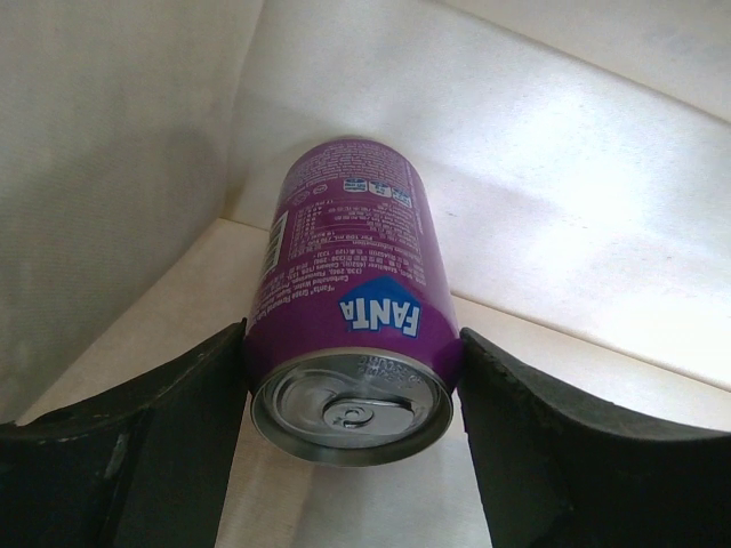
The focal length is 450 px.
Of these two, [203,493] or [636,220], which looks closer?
[203,493]

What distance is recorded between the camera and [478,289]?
0.22 metres

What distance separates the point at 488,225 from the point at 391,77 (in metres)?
0.08

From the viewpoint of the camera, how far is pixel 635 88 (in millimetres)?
168

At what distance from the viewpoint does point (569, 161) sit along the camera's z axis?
0.19m

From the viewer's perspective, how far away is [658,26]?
15.6cm

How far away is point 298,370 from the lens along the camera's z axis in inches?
4.15

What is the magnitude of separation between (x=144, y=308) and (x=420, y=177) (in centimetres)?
12.6

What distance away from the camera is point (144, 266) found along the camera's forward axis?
0.533ft

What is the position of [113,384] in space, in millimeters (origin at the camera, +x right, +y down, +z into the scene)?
(-75, 33, 137)

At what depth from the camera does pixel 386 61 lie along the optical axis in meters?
0.18

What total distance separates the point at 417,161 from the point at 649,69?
9.2cm

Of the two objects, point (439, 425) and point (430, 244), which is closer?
point (439, 425)

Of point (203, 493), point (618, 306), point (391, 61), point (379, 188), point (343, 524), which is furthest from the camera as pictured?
point (618, 306)

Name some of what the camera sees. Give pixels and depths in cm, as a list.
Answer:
- Fanta can [348,263]: 12.0 cm

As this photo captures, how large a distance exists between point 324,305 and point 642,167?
0.501ft

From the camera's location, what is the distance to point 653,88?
167 millimetres

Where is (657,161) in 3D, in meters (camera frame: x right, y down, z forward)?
(0.122, -0.047, 0.180)
